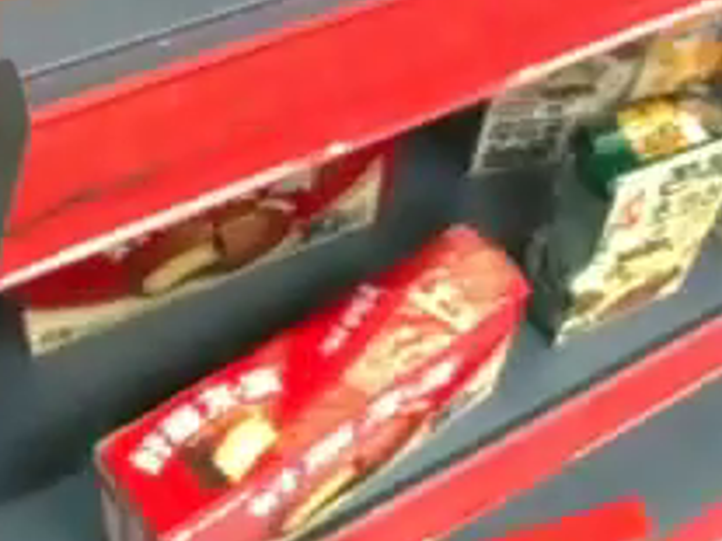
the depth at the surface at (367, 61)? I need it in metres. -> 0.304 m.
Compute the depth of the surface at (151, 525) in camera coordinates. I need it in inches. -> The depth is 20.1 in.
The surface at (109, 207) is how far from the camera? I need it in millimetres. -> It's roughly 284 mm from the lens.
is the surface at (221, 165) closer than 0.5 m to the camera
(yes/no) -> Yes.
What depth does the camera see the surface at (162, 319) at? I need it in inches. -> It's about 26.8 in away.
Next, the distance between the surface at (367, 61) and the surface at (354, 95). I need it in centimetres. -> The distance is about 1.1 cm.
